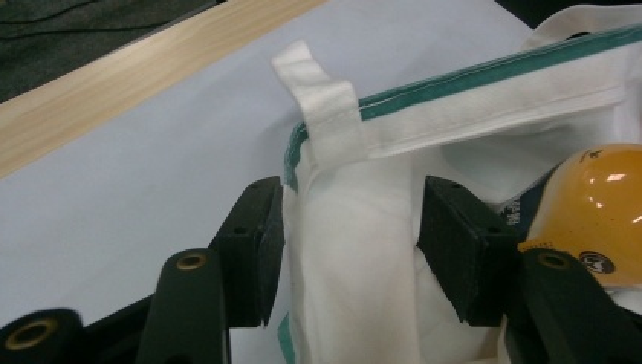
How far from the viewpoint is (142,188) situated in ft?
0.725

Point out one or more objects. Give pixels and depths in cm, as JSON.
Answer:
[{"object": "bag cloth", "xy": [486, 97], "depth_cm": 14.6}, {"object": "bottle", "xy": [601, 205], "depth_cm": 12.2}]

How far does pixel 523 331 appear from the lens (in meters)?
0.067

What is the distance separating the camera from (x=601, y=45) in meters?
0.144

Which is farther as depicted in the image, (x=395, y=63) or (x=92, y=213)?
(x=395, y=63)

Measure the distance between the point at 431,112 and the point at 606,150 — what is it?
70mm

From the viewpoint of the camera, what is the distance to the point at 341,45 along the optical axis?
306 mm

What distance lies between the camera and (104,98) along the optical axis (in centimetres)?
26.3

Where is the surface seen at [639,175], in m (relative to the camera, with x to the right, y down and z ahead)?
(0.115, -0.002, 0.118)

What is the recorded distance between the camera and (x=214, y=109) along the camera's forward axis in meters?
0.255

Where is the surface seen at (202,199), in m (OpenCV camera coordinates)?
(-0.080, 0.012, 0.225)

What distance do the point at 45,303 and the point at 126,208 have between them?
2.57 inches

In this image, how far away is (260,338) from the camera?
0.197 metres

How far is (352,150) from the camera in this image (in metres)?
0.147

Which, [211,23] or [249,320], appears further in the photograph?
[211,23]

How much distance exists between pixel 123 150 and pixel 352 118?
0.578 feet

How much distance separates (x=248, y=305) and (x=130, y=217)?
175 mm

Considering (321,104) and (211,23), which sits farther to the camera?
(211,23)
